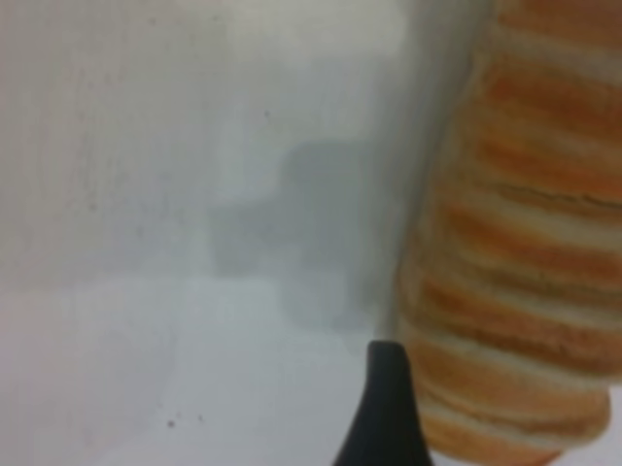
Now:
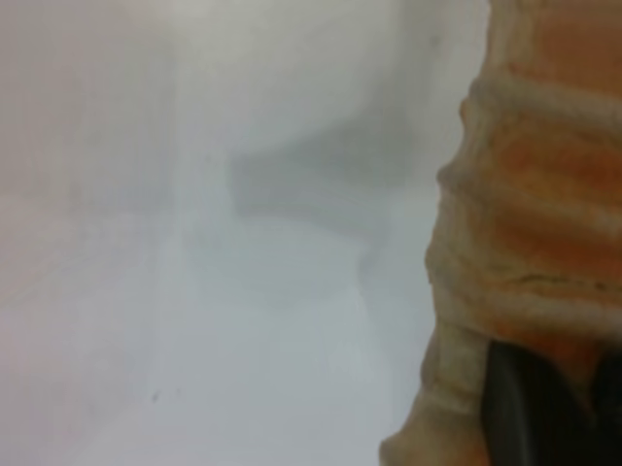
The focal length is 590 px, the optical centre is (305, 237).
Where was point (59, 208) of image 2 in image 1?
[71, 169]
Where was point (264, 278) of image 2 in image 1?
[324, 274]
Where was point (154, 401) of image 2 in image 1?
[171, 419]
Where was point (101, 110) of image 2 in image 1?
[136, 39]
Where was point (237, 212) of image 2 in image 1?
[300, 188]
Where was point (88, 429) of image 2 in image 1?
[88, 450]
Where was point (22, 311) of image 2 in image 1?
[14, 301]
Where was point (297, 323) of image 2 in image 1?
[358, 333]
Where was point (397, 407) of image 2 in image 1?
hidden
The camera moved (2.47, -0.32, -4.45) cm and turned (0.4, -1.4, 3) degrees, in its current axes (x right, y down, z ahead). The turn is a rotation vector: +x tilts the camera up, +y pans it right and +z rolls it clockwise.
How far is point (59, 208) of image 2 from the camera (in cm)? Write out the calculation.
Same point in image 1: (71, 169)
Lens distortion: small
Without the rotation = (71, 169) rotated by (-0.4, 1.4, -3) degrees = (85, 186)
Shift in x = 85 - 59 = 26 px
Pixels from centre = 85 - 305 = -220 px
Depth = (focal length * move right - pixels from centre * move ahead) / shift = (590 * 2.47 - (-220) * (-4.45)) / 26 = (1457.3 - 979) / 26 = 478.3 / 26 = 18.4 cm
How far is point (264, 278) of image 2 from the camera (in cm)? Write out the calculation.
Same point in image 1: (324, 274)
Lens distortion: small
Without the rotation = (324, 274) rotated by (-0.4, 1.4, -3) degrees = (340, 277)
Shift in x = 340 - 264 = 76 px
Pixels from centre = 340 - 305 = 35 px
Depth = (focal length * move right - pixels from centre * move ahead) / shift = (590 * 2.47 - 35 * (-4.45)) / 76 = (1457.3 - (-155.75)) / 76 = 1613.05 / 76 = 21.2 cm
